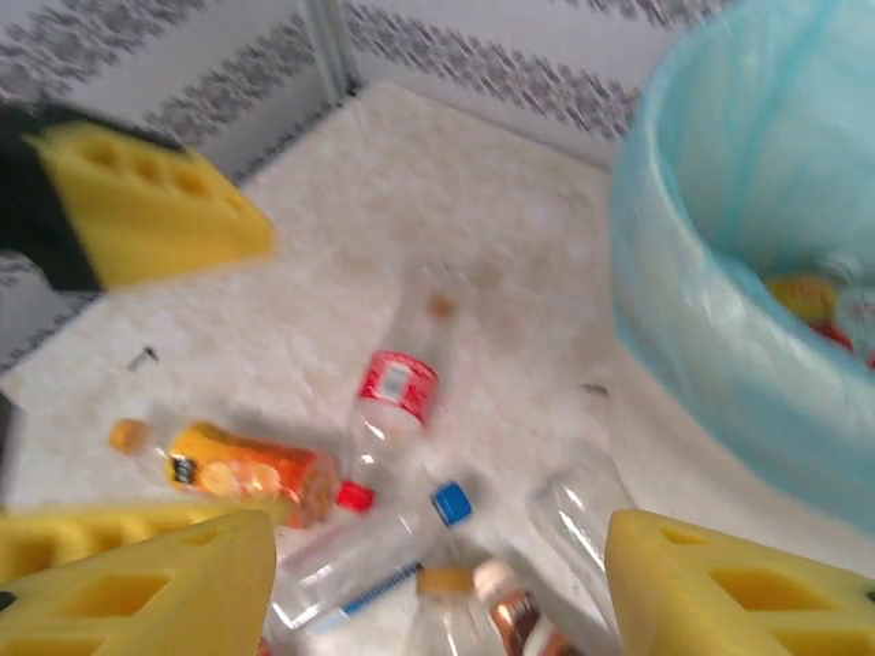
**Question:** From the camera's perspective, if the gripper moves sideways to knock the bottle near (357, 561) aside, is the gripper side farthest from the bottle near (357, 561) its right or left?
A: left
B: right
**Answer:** B: right

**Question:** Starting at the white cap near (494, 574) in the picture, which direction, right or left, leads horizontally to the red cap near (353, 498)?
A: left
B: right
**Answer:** A: left

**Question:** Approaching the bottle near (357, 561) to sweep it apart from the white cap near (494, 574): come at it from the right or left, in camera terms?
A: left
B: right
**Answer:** B: right

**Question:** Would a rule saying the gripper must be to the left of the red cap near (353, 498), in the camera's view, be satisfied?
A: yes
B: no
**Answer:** B: no

